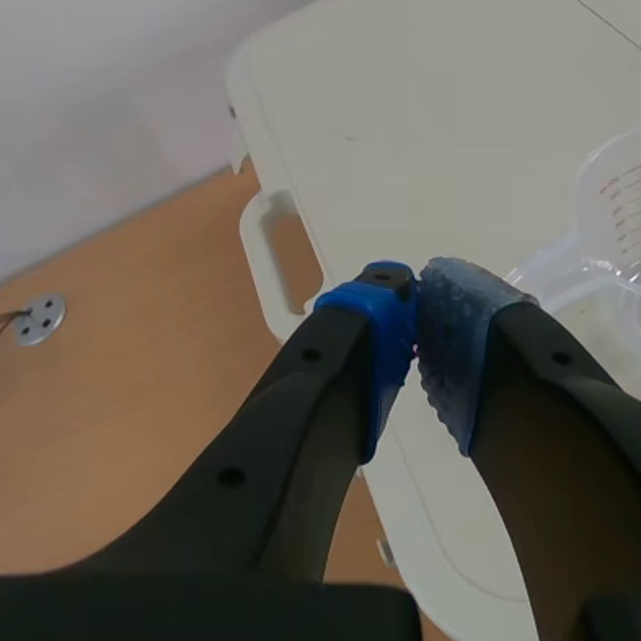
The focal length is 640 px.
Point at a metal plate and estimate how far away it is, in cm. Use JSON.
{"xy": [33, 328], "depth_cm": 77.0}
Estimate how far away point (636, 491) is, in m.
0.065
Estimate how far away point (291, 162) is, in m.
0.465
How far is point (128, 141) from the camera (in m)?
0.776
